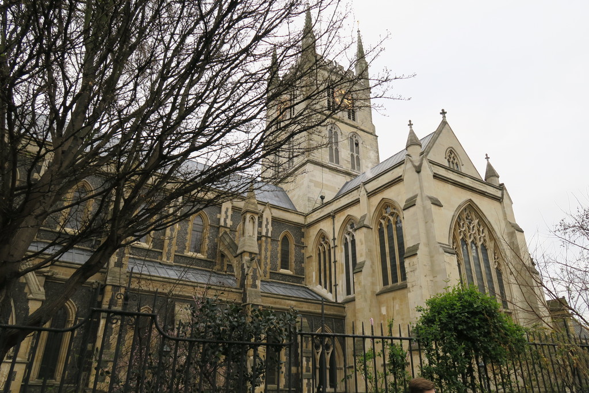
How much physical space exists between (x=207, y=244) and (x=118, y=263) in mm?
5793

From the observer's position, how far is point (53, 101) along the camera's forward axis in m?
4.14

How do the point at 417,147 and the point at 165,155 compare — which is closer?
the point at 165,155

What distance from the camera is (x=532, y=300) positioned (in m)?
16.9

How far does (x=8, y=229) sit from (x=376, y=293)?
1485cm

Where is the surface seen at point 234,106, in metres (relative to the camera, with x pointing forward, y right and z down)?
(4.73, -0.70, -1.06)

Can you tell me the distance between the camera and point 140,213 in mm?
4828

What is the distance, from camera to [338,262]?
64.6ft

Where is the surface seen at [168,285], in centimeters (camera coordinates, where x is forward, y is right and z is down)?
(1388, -437, 308)

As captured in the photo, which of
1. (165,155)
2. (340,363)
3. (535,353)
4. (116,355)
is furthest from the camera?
(340,363)

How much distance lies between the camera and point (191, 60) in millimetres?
4227

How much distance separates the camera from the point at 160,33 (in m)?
4.38

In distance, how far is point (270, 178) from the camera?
5.37 meters

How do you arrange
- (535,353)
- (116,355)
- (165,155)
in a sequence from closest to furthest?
(116,355), (165,155), (535,353)

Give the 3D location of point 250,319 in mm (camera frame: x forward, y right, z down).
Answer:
(5117, -561, 1561)

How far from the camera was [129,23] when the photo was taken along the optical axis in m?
4.22

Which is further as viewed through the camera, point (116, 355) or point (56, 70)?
point (56, 70)

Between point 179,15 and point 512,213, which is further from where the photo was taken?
point 512,213

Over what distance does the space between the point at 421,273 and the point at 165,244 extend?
10.6 metres

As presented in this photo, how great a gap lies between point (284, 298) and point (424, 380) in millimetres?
12420

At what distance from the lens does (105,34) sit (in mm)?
4152

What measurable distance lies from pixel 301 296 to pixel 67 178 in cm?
1511

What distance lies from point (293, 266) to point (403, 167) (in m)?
8.09
